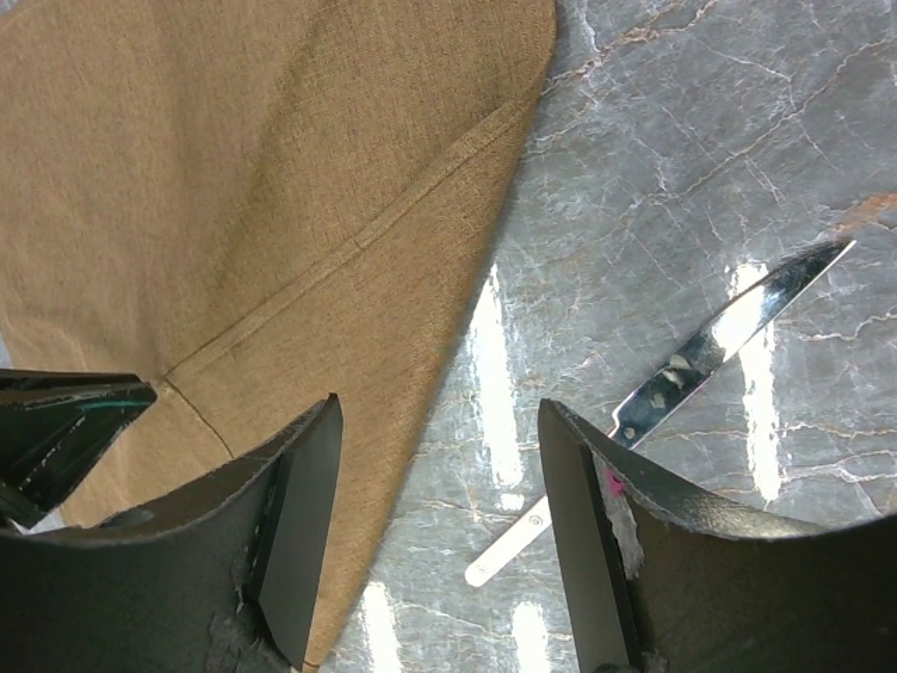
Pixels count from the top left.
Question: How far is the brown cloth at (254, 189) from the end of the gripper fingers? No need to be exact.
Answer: about 213mm

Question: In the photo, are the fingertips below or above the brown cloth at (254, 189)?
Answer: below

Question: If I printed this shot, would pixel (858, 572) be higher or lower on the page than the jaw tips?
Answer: lower

